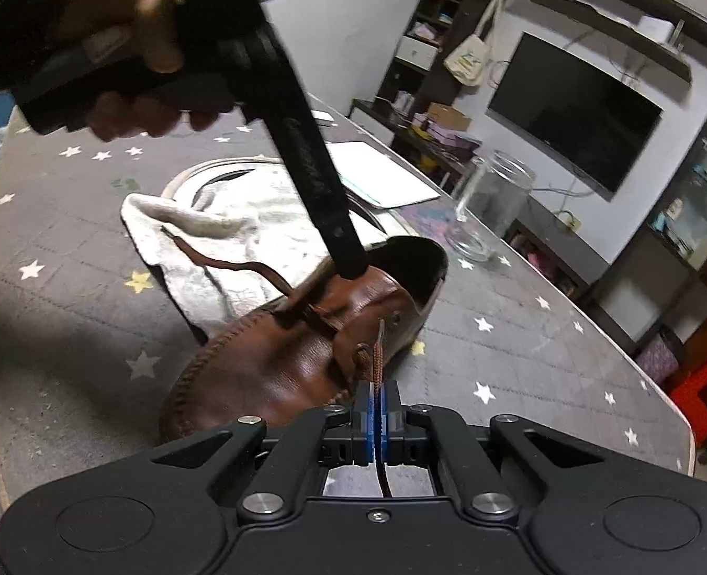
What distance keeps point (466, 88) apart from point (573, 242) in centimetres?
137.7

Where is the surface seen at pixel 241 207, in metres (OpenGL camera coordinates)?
(-0.125, 0.089, -0.417)

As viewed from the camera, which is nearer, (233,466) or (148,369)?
(233,466)

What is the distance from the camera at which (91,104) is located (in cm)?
14.0

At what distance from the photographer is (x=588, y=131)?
6.247ft

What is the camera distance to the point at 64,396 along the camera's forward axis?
19.5 centimetres

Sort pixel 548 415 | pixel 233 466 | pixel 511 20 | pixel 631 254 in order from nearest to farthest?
pixel 233 466
pixel 548 415
pixel 631 254
pixel 511 20

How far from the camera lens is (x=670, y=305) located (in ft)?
5.219

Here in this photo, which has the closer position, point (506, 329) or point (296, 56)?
point (506, 329)

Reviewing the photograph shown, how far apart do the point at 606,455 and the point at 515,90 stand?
8.898ft

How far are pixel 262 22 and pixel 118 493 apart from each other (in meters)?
0.152

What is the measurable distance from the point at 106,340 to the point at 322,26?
242.7 centimetres

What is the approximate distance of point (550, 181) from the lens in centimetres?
221.0

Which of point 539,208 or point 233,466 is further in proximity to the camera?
point 539,208

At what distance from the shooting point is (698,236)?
1323 millimetres

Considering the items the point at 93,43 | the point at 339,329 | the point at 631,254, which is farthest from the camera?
the point at 631,254

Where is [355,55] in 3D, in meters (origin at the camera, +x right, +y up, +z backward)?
(-0.012, 1.575, -2.316)

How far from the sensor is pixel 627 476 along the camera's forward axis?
5.1cm

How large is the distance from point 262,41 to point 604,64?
2.547 meters

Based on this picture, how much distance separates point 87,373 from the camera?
215mm

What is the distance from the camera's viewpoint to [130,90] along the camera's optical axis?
142 millimetres

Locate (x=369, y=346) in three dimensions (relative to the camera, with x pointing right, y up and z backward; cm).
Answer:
(0.9, -3.4, -21.9)

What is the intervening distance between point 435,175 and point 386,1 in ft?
4.181
